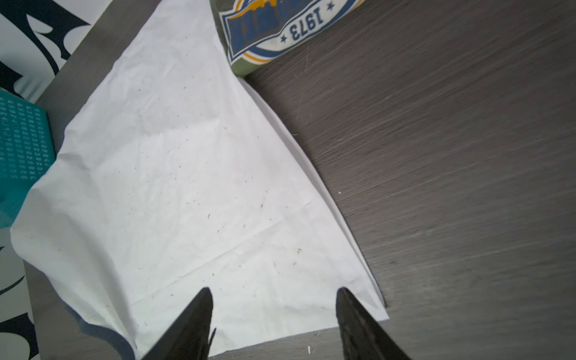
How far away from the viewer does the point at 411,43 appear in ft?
0.62

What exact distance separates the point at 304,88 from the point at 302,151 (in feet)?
0.22

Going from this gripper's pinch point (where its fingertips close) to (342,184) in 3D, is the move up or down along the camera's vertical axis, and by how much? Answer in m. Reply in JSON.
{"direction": "up", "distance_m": 0.047}

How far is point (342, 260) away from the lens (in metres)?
0.22

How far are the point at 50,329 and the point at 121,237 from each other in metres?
0.39

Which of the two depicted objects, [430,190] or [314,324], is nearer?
[430,190]

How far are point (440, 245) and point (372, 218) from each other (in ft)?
0.20

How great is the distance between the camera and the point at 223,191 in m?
0.28

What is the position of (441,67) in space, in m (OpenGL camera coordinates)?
(0.144, 0.095, -0.181)

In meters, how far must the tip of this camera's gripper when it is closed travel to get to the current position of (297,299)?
0.17

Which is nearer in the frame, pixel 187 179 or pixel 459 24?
pixel 459 24

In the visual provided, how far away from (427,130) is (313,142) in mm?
108

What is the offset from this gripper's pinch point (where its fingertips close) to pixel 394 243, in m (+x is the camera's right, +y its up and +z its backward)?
(0.111, -0.007, -0.104)

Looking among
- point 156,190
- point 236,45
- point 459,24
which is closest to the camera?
point 459,24

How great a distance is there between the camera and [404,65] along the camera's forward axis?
0.19m

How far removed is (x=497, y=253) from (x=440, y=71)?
0.15 metres

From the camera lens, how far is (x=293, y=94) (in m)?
0.24

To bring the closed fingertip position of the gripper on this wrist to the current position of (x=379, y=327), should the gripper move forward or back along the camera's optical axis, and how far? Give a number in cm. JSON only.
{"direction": "back", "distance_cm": 2.8}

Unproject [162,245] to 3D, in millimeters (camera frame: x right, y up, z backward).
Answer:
(-199, -100, -336)

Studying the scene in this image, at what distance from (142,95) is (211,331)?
0.38 m

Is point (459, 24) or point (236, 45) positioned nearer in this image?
point (459, 24)

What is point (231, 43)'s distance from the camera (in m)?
0.23

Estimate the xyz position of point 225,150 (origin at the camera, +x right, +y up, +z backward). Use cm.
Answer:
(-7.7, 3.9, -28.0)

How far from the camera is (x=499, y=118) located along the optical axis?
165mm

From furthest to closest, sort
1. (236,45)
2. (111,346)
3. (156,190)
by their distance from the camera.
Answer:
(111,346)
(156,190)
(236,45)

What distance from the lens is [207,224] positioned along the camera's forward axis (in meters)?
0.29

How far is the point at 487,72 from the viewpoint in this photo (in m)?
0.17
